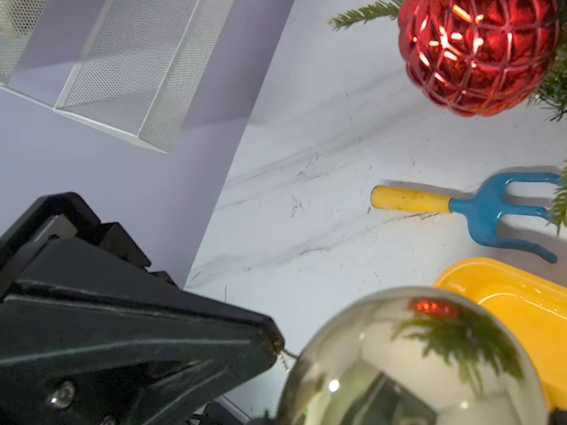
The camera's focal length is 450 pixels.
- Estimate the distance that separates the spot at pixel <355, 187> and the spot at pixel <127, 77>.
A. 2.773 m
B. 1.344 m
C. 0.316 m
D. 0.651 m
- C. 0.316 m
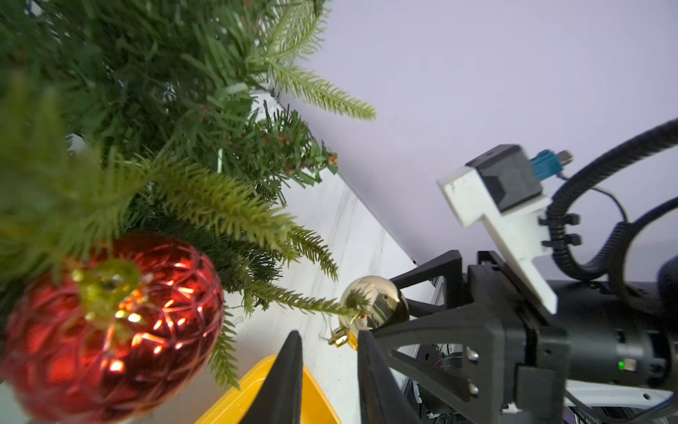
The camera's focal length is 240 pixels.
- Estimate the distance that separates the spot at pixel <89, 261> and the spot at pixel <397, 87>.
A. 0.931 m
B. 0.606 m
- B. 0.606 m
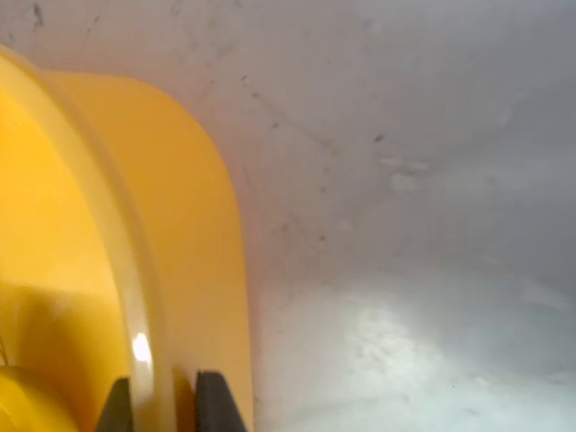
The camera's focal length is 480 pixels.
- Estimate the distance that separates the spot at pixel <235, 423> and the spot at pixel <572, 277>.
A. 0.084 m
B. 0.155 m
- A. 0.084 m
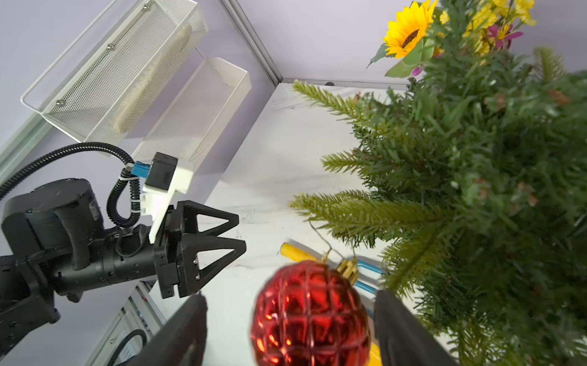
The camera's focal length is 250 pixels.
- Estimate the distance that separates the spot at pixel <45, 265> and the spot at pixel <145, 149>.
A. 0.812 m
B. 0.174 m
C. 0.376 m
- C. 0.376 m
